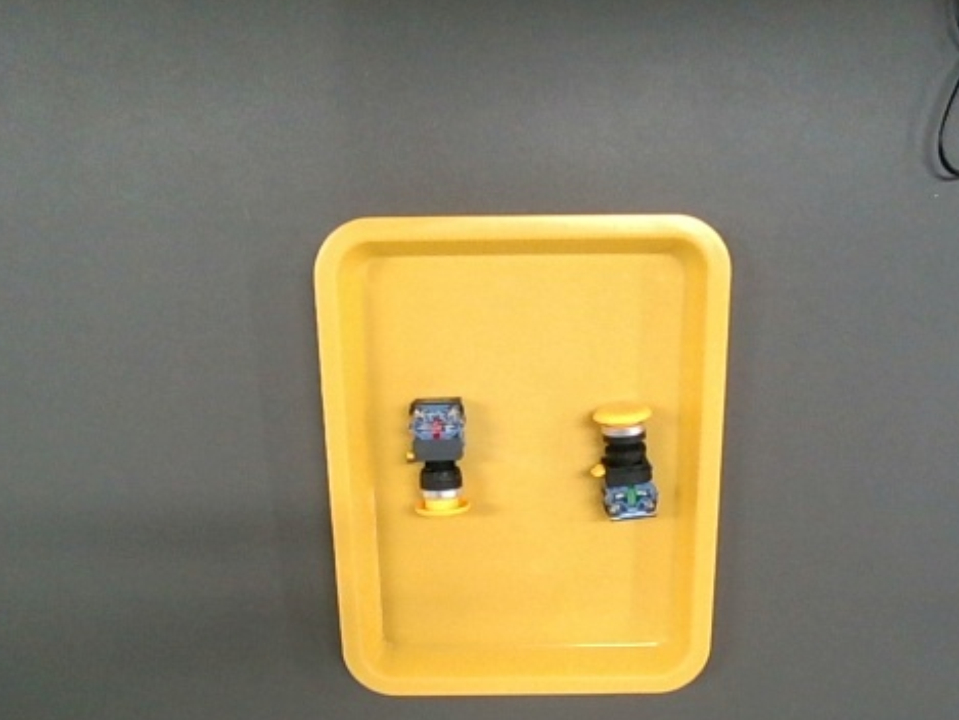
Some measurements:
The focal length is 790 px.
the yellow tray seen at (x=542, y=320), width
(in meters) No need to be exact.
0.26 metres

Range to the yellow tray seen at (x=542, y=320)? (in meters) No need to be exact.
0.53 metres

